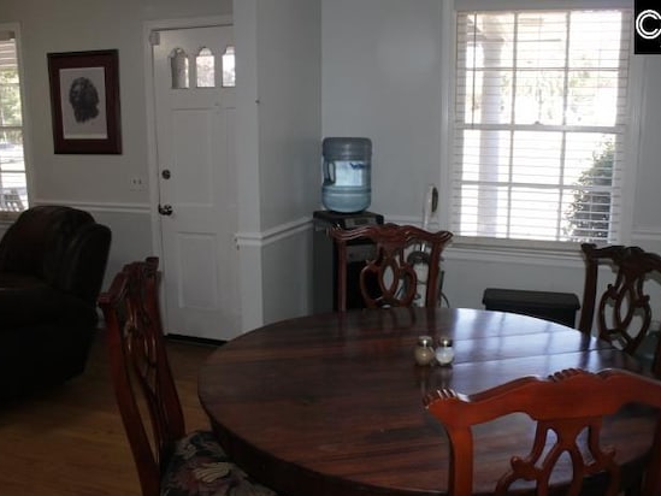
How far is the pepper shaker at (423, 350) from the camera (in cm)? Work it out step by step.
Opposite edges: (424, 335), (424, 365)
Physical span ≈ 8.8 cm
Span in the image = 365 − 335 = 30 px
Focal length ≈ 650 px
Depth = focal length × physical span / span in the image = 650 × 8.8 / 30 = 190.7 cm
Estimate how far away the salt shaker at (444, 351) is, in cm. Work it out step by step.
Opposite edges: (444, 336), (444, 366)
Physical span ≈ 8.5 cm
Span in the image = 366 − 336 = 30 px
Depth = focal length × physical span / span in the image = 650 × 8.5 / 30 = 184.2 cm
